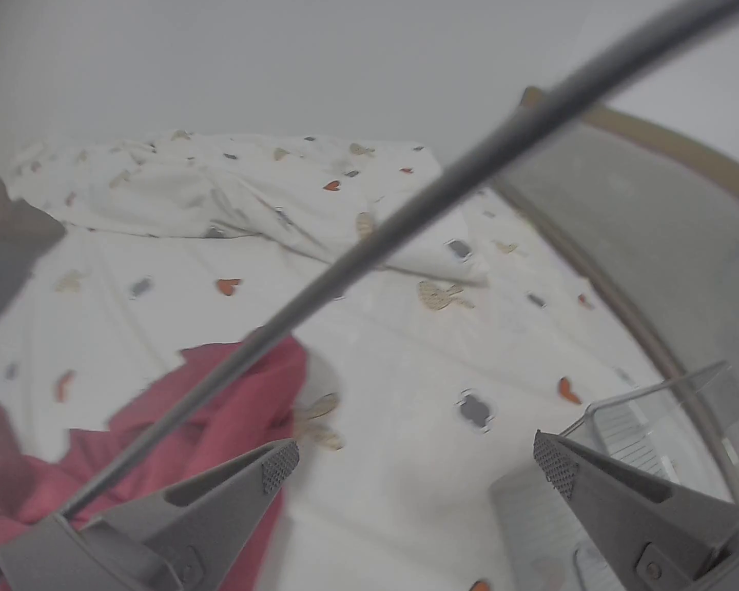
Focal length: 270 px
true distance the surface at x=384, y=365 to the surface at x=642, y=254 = 22.2 in
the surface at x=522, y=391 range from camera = 10.5 in
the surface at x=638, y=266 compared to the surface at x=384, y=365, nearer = the surface at x=384, y=365
